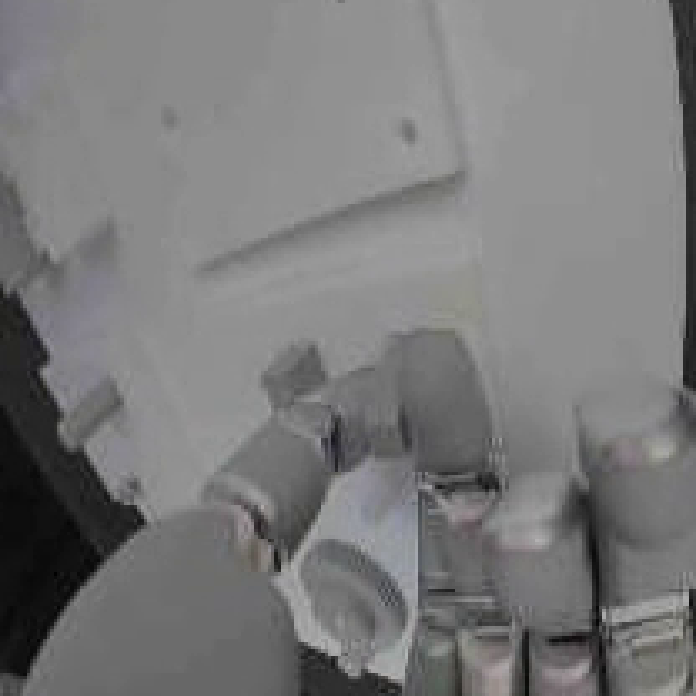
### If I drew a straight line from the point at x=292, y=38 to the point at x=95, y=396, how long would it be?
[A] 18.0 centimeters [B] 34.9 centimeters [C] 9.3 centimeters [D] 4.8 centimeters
[A]

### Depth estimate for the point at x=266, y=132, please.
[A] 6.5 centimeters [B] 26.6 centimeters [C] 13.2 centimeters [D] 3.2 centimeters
[C]

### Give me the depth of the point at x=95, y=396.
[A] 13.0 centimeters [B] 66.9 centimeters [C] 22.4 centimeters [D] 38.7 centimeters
[C]

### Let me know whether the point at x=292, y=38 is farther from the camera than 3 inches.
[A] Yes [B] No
[A]

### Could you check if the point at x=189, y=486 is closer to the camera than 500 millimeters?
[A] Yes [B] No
[A]

